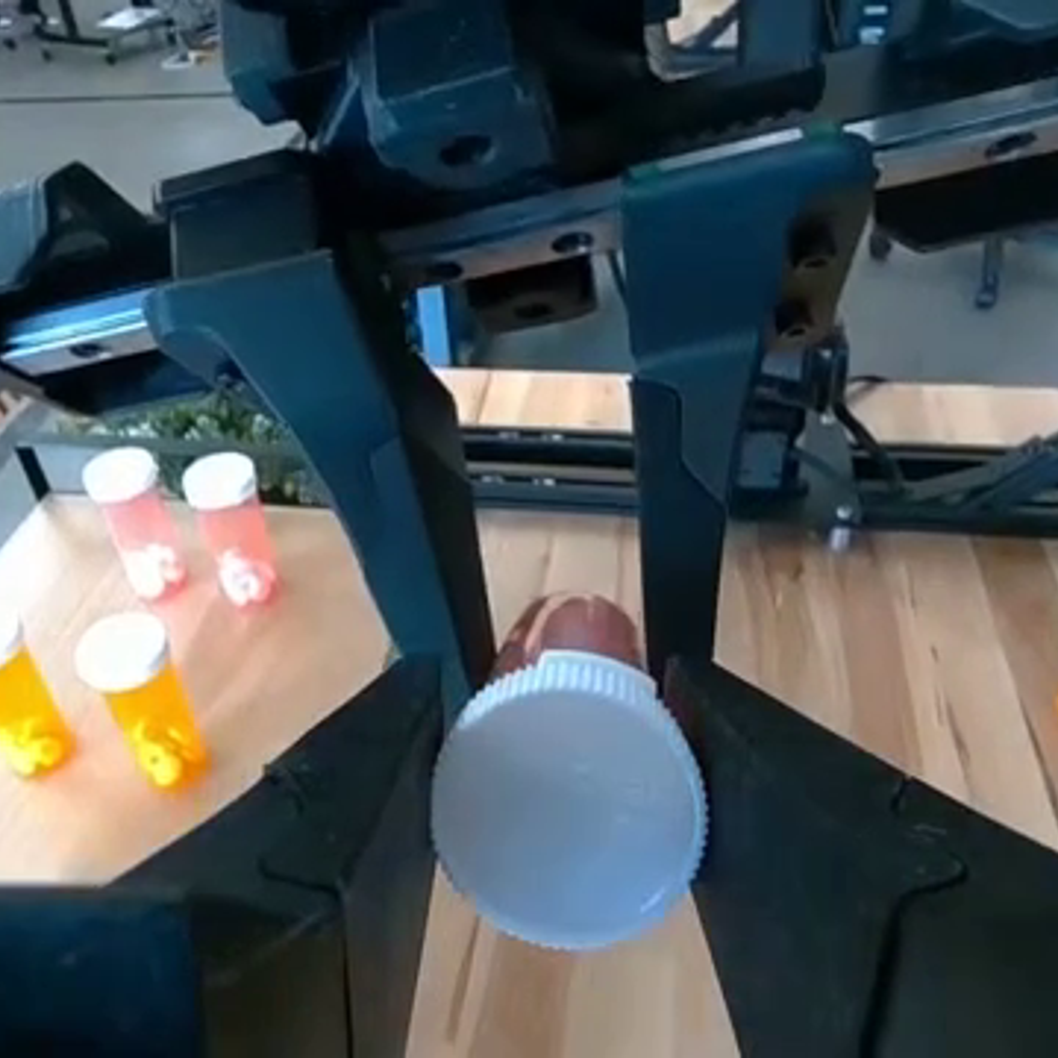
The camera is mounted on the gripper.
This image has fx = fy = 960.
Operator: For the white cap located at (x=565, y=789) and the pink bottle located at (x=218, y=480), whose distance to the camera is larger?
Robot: The pink bottle.
